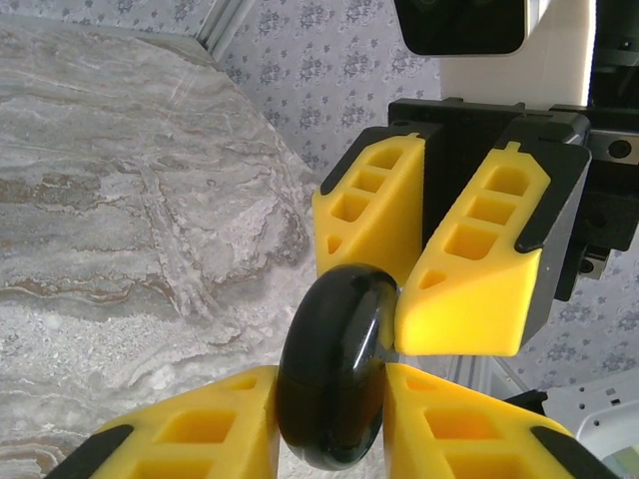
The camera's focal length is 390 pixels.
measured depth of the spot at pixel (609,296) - 64.2cm
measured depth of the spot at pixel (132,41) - 57.1cm
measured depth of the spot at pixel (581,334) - 68.3cm
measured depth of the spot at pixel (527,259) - 9.0cm
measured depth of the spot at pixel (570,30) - 12.4cm
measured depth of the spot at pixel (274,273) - 48.4cm
